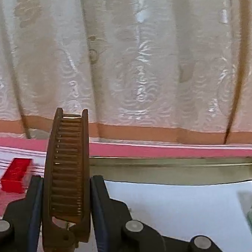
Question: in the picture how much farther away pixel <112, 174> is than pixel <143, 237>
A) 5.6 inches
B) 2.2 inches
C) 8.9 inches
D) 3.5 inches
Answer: C)

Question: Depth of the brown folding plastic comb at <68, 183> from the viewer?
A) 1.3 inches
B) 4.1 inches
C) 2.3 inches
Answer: B)

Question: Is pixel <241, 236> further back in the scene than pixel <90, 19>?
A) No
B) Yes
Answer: A)

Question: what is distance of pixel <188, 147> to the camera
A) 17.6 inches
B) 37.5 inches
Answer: A)

